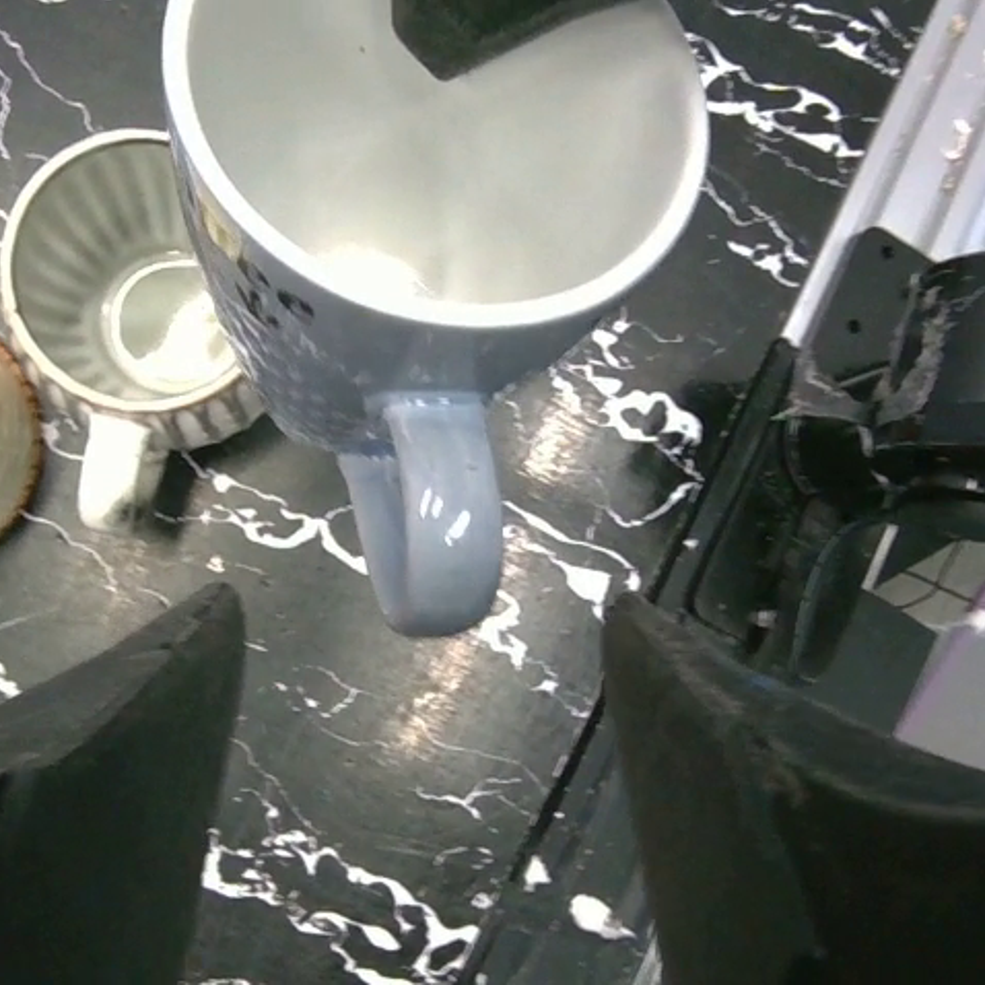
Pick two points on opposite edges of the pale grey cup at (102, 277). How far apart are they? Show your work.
Real size ~ 9.6 cm
Edges: (60, 154), (164, 454)
Size in pixels = sqrt((164 - 60)**2 + (454 - 154)**2) = 318 px
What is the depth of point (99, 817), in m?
0.087
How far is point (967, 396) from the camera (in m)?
0.266
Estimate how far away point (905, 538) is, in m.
0.400
